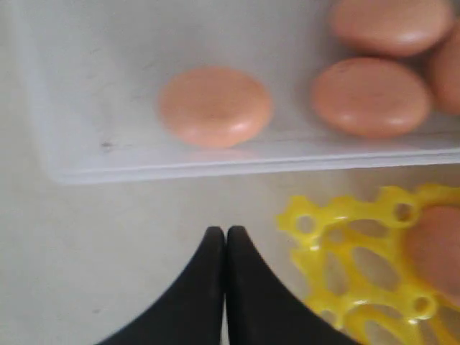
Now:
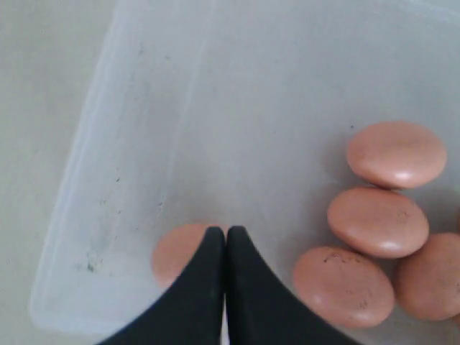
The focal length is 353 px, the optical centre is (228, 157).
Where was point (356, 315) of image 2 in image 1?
[392, 121]
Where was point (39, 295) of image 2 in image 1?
[67, 182]
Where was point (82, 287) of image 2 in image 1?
[105, 166]
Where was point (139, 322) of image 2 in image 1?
on the gripper
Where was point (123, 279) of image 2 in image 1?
[143, 150]
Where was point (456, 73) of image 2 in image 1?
out of view
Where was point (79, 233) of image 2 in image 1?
[85, 114]
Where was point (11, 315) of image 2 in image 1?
[45, 205]
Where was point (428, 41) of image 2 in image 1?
out of view
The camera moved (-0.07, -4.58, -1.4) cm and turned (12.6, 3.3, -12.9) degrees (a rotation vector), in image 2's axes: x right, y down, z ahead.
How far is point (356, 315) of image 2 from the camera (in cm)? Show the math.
Match in image 1: (392, 121)
Lens distortion: small
With the camera's turn undone = (392, 121) rotated by (-12.6, -3.3, 12.9) degrees = (365, 233)
Disparity in y = 233 - 315 = -82 px
Pixels from centre = 233 - 157 = 76 px
Depth = (focal length * move down - pixels from centre * move ahead) / disparity = (353 * (-4.58) - 76 * (-1.4)) / (-82) = (-1616.74 - (-106.4)) / (-82) = -1510.34 / (-82) = 18.4 cm
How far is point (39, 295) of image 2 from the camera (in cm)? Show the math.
Match in image 1: (67, 182)
Lens distortion: small
With the camera's turn undone = (67, 182) rotated by (-12.6, -3.3, 12.9) degrees = (26, 222)
Disparity in y = 222 - 295 = -73 px
Pixels from centre = 222 - 157 = 65 px
Depth = (focal length * move down - pixels from centre * move ahead) / disparity = (353 * (-4.58) - 65 * (-1.4)) / (-73) = (-1616.74 - (-91)) / (-73) = -1525.74 / (-73) = 20.9 cm
